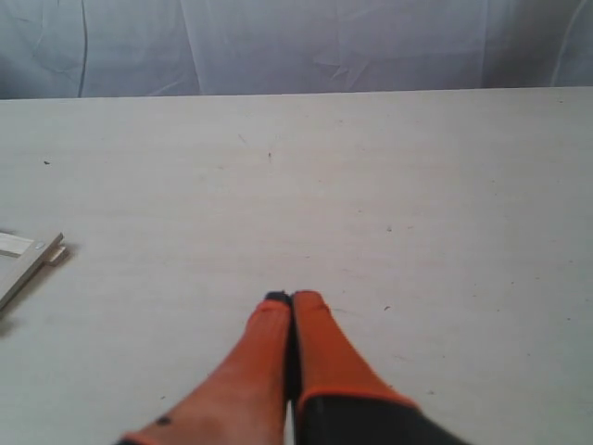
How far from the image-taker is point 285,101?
0.65 meters

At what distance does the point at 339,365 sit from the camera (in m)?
0.08

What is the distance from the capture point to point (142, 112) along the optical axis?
2.125 ft

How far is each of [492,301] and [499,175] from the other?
0.579 feet

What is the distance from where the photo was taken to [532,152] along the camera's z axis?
0.50 meters

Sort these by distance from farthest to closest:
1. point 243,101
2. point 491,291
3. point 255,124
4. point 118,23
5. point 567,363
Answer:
1. point 118,23
2. point 243,101
3. point 255,124
4. point 491,291
5. point 567,363

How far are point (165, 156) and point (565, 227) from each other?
418 mm

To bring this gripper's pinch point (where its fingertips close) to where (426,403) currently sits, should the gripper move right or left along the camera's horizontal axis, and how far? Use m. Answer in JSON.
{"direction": "right", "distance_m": 0.080}

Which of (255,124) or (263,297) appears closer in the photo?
(263,297)

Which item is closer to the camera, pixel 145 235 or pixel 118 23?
pixel 145 235

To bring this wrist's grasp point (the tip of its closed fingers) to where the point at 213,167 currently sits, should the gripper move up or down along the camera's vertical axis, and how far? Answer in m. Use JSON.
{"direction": "up", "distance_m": 0.071}

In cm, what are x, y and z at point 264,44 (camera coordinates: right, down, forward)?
(-4.9, -25.7, 74.5)

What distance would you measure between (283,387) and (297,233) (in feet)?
1.09

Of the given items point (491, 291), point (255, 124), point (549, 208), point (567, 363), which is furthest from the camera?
point (255, 124)

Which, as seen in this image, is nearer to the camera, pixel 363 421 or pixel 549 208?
pixel 363 421

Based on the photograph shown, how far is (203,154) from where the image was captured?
0.54 m

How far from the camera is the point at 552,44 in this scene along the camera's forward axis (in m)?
0.68

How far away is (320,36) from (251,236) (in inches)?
17.15

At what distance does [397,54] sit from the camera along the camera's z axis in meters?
0.72

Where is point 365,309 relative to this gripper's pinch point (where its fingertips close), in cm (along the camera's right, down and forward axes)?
(5.2, 4.6, 21.6)

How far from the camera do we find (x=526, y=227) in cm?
39.9

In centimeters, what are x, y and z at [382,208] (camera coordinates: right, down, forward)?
(8.3, 0.5, 43.3)

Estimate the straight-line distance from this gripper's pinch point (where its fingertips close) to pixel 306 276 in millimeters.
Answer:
248

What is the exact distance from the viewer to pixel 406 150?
519 mm

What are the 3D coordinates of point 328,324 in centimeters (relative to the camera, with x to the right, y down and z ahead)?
(0.7, 2.6, 9.6)

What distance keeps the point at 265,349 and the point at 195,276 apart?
29.9cm

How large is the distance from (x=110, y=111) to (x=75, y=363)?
1.415ft
